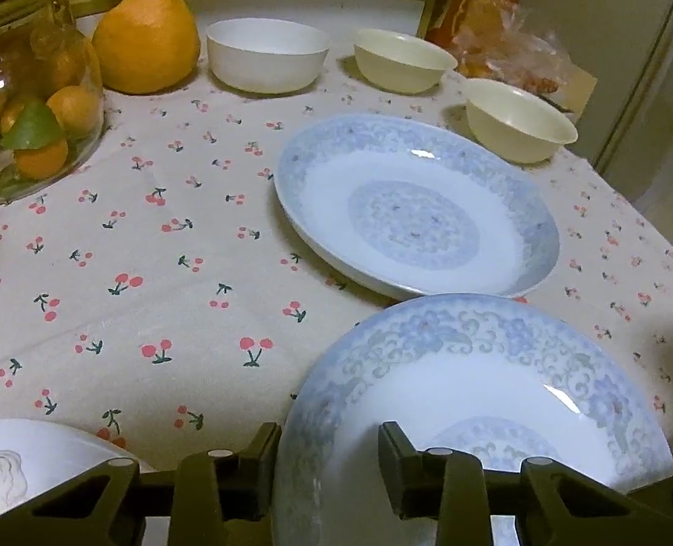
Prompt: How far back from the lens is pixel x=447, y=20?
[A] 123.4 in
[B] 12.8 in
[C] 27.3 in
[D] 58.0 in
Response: C

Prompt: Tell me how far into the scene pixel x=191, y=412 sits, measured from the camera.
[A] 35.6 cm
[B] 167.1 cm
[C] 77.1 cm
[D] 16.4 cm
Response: D

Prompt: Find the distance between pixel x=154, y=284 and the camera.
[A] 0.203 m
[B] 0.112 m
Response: A

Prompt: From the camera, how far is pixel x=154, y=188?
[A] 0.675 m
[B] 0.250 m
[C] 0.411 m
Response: B

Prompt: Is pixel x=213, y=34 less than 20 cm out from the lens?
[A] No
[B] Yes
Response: A

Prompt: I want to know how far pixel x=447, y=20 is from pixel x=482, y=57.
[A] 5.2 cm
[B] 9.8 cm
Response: B

